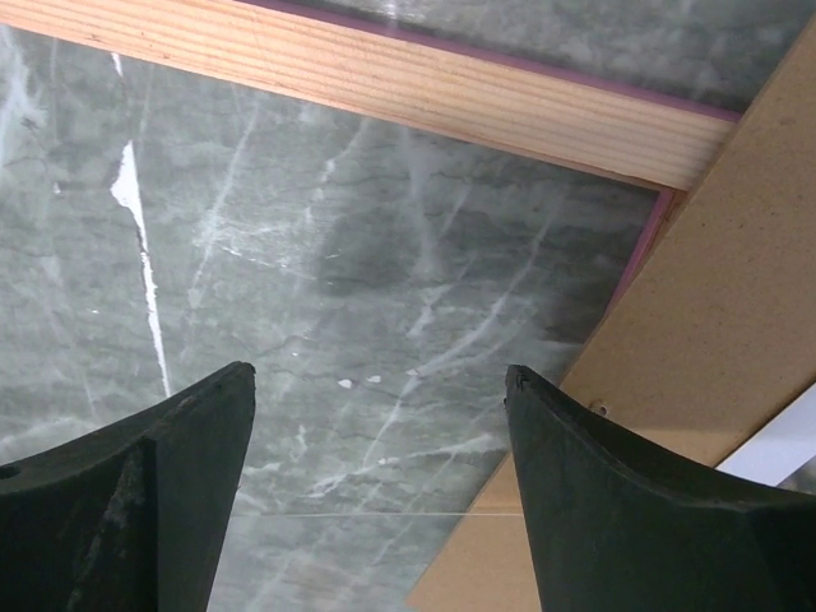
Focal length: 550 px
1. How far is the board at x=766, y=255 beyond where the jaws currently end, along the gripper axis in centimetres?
1.0 centimetres
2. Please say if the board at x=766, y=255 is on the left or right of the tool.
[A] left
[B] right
[B]
